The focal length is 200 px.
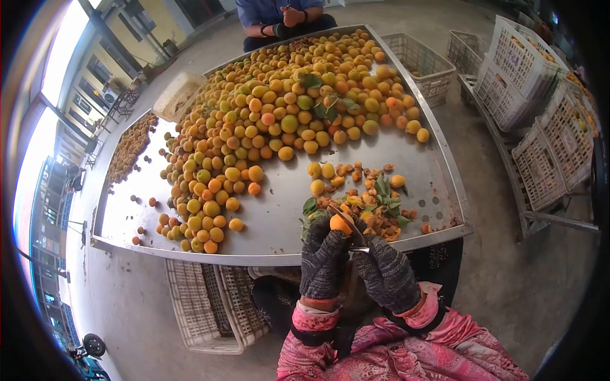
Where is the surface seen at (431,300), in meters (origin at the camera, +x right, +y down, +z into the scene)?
(0.189, 0.184, 0.214)

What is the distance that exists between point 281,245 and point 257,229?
8.5 centimetres

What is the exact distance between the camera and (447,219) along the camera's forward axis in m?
0.384

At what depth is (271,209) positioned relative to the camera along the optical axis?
514mm

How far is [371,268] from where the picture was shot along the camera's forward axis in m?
0.227

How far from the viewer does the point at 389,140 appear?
0.531m

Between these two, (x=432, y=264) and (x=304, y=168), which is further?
(x=304, y=168)

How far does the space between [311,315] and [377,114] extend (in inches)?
20.29

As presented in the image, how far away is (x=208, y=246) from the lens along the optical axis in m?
0.475

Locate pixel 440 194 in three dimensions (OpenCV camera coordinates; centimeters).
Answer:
(33.3, 3.4, 41.2)

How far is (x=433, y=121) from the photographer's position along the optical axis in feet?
1.426

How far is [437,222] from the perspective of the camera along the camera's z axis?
1.278 ft

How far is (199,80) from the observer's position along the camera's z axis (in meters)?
0.864

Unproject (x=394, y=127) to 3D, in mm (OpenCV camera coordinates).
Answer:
(259, -163, 536)

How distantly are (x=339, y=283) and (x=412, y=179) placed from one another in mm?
323

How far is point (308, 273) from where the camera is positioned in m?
0.257

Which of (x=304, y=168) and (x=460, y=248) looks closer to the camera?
(x=460, y=248)

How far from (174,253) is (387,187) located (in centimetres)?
63.5

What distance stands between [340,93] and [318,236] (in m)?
0.411

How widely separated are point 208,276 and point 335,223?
0.953 meters
